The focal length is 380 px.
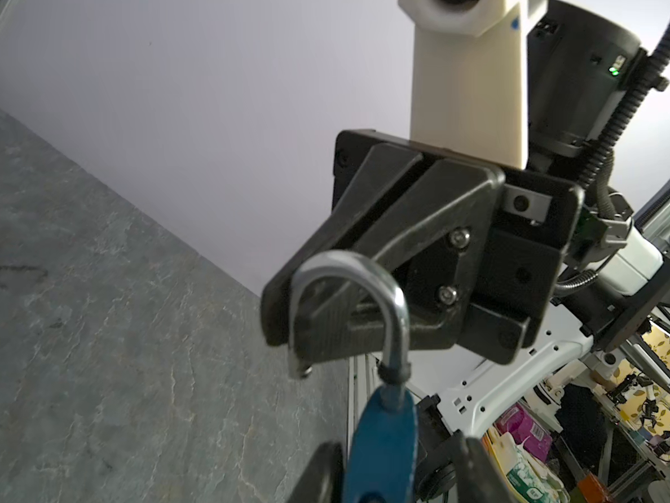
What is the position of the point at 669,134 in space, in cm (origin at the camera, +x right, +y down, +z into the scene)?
(61.7, -20.2, 61.1)

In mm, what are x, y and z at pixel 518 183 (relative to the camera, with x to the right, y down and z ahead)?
(69, -24, 134)

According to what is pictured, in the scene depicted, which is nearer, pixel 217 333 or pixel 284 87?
pixel 217 333

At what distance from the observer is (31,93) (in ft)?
2.136

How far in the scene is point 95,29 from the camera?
622 mm

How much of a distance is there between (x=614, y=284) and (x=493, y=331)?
0.337 metres

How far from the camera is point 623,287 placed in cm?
37.2

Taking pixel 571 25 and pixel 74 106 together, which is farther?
pixel 74 106

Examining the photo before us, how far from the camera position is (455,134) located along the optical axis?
14.2 cm

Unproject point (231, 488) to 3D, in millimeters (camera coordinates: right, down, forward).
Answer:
(-95, 213, 389)

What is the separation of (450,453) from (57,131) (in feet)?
2.357

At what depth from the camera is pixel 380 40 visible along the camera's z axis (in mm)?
605

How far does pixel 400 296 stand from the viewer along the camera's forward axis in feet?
0.279

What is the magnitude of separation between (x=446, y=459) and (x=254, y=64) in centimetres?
59.2

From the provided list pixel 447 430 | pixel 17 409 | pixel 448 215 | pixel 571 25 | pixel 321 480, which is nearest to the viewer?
pixel 321 480

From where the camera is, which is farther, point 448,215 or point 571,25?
point 571,25

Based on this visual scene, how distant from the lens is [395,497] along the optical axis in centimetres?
7.2

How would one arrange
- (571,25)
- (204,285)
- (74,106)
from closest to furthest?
(571,25)
(204,285)
(74,106)

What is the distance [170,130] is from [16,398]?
0.432m

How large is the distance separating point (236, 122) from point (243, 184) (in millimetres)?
94

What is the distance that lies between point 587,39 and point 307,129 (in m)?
0.531

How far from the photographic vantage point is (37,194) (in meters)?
0.525

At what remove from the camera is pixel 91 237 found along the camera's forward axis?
52.7cm
